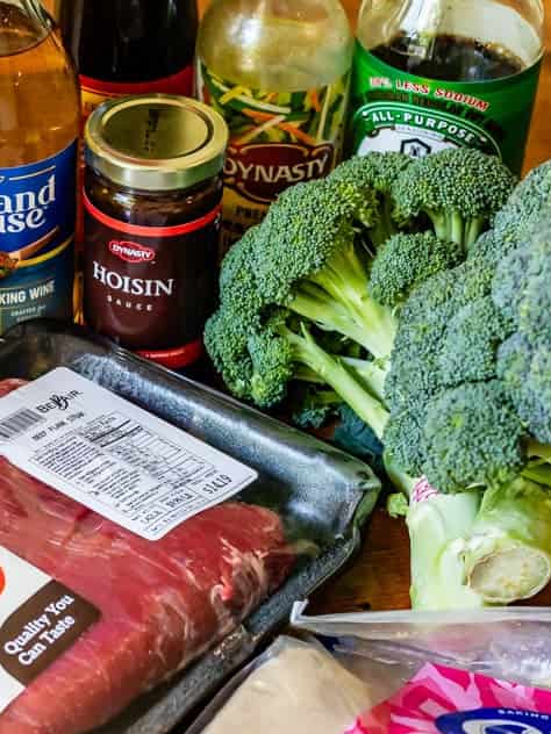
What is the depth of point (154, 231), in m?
0.823
